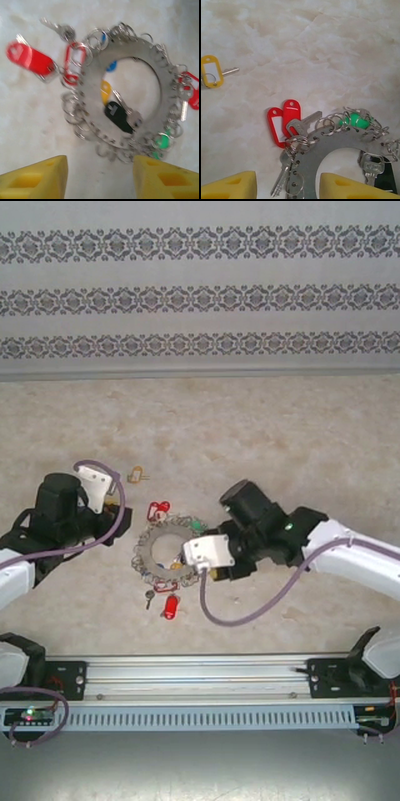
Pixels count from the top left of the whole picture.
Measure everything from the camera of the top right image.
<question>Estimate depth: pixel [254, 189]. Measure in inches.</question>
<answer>About 3.4 inches.</answer>
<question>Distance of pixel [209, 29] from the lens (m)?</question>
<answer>Pixel [209, 29] sits about 0.267 meters away.</answer>
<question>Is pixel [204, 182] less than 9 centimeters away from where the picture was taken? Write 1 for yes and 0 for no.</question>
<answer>0</answer>
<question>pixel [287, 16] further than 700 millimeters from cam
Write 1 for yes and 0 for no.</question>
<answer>0</answer>
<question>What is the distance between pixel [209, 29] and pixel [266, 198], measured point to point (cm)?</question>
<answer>Roughly 22.2 centimeters in a straight line.</answer>
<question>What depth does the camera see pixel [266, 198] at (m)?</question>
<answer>It's about 0.191 meters away.</answer>
